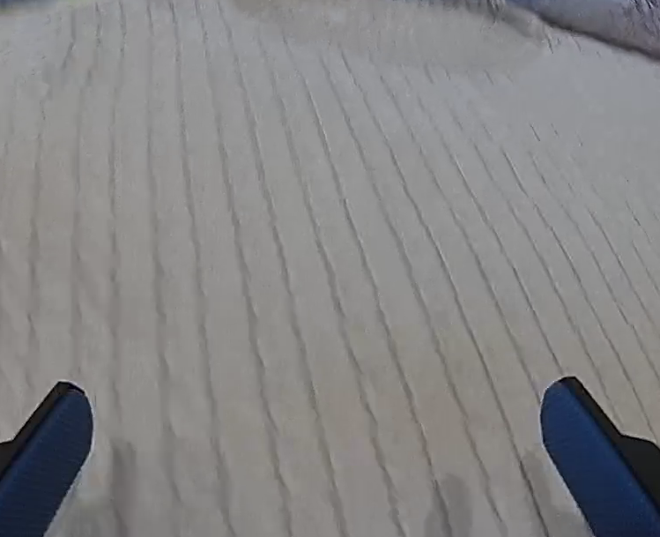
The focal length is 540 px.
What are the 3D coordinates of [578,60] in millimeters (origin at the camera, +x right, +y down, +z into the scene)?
(173, -142, 327)

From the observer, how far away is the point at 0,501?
6.8 cm

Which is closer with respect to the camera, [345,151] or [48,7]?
[345,151]

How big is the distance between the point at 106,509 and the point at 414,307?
0.113m

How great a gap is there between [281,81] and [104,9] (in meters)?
0.122

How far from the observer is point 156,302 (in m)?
0.161

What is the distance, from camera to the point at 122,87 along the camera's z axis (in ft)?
0.743

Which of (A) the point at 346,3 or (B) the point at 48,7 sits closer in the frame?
(B) the point at 48,7

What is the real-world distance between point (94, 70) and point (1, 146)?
0.213 feet

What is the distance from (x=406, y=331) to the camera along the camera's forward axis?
0.170m

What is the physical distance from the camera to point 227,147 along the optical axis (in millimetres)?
213

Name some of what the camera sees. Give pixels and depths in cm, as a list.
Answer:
- beige ribbed sweater (322, 235): 19.1 cm

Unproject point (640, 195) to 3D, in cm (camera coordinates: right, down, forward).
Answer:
(15.8, -3.5, 24.2)

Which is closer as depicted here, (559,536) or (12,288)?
(559,536)

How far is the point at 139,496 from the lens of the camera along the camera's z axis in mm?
123

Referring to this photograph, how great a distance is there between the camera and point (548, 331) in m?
0.178

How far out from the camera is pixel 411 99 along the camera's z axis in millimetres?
258

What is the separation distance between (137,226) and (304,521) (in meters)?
0.112
